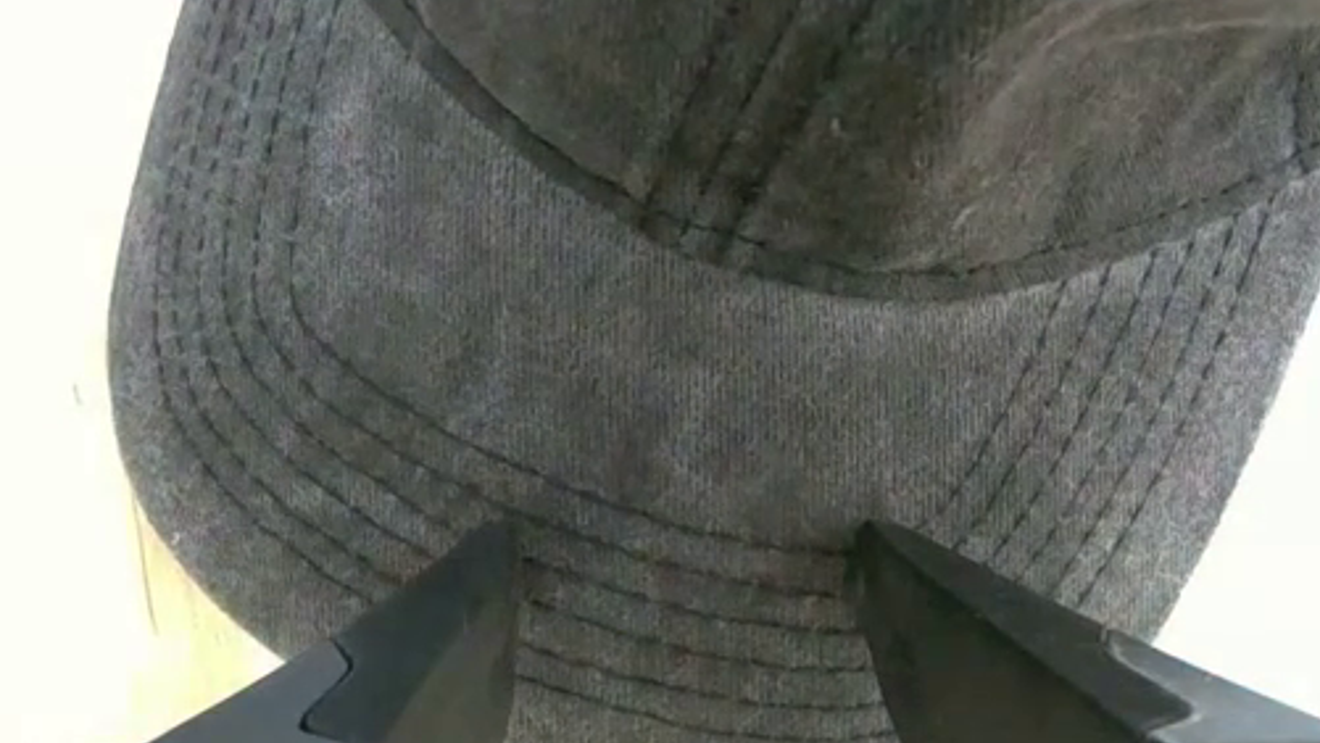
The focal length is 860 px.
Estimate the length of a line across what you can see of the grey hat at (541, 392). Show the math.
Actual size ≈ 14.8 cm
Endpoints: (114, 389), (1268, 398)
Apparent size = sqrt((1268 - 114)^2 + (398 - 389)^2) = 1154 px
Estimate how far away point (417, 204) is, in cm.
10.2
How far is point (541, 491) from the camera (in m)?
0.104
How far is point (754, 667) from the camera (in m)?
0.105
